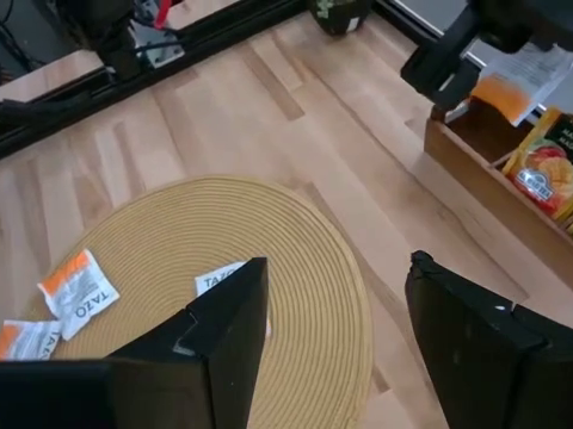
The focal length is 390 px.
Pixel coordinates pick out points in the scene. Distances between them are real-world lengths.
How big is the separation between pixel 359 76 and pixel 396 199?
0.199 meters

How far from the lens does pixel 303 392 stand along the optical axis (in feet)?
1.060

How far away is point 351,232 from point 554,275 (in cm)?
18.5

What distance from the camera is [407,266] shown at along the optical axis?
0.361 m

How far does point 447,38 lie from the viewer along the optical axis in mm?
273

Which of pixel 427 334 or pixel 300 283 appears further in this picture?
pixel 300 283

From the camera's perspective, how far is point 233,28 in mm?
597

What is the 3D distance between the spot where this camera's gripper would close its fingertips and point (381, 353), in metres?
0.250

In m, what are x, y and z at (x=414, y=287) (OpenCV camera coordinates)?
(0.033, 0.019, 0.098)

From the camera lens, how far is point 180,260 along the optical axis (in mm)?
419

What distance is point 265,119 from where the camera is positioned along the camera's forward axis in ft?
1.653

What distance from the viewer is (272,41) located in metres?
0.589

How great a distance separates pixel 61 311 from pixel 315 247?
273 mm

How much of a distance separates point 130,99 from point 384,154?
39.1 cm

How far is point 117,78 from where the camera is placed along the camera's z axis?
1.916 feet

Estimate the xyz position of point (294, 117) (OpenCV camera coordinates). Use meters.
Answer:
(0.011, -0.124, 0.495)

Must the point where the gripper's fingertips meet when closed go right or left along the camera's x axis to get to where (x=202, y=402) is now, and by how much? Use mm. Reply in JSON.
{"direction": "left", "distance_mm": 29}

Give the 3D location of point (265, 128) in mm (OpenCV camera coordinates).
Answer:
(-26, -110, 496)

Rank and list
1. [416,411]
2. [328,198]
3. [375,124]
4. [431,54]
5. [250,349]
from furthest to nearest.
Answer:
1. [375,124]
2. [328,198]
3. [416,411]
4. [431,54]
5. [250,349]

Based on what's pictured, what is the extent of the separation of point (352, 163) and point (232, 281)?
1.202ft

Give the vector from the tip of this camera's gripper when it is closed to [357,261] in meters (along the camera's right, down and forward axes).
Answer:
(0.053, 0.028, 0.267)

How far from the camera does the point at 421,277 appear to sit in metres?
0.093

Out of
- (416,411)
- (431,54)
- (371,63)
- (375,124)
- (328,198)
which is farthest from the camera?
(371,63)

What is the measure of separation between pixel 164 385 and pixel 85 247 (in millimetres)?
467

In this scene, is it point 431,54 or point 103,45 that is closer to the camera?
point 431,54

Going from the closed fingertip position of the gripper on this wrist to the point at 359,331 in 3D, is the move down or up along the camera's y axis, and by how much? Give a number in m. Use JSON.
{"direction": "down", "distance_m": 0.086}

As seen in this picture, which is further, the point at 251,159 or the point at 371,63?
the point at 371,63
